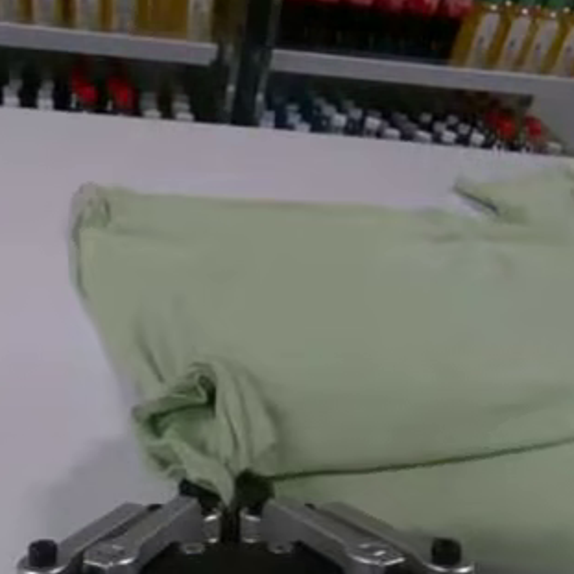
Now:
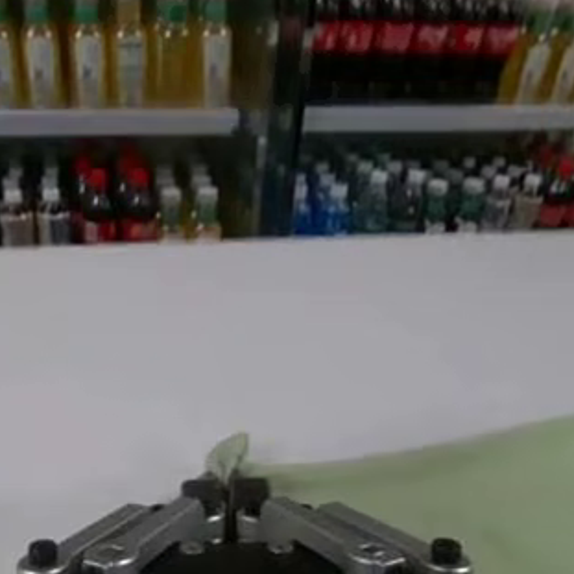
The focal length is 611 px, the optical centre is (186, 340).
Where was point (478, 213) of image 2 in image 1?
hidden
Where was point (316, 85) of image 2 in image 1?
[288, 30]
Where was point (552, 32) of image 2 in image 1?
[505, 2]
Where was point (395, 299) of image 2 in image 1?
[272, 165]
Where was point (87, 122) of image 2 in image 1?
[82, 41]
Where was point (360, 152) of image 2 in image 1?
[327, 97]
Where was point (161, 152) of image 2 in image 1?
[148, 81]
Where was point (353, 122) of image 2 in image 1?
[318, 67]
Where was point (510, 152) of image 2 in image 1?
[462, 112]
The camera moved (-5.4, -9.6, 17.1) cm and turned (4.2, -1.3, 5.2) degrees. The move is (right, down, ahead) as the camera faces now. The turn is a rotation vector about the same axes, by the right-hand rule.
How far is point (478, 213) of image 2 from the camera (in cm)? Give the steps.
Match in image 1: hidden, so can't triangulate
Estimated depth: about 125.9 cm
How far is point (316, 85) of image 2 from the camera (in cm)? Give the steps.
Match in image 1: (288, 30)
Lens distortion: small
With the camera's turn undone = (288, 30) rotated by (-4.2, 1.3, -5.2) degrees = (273, 75)
Parallax in x = 273 - 316 = -43 px
Pixels from centre = 273 - 186 = 87 px
Depth = (focal length * move right - pixels from centre * move ahead) / parallax = (611 * (-5.4) - 87 * 17.1) / (-43) = (-3299.4 - 1487.7) / (-43) = -4787.1 / (-43) = 111.3 cm
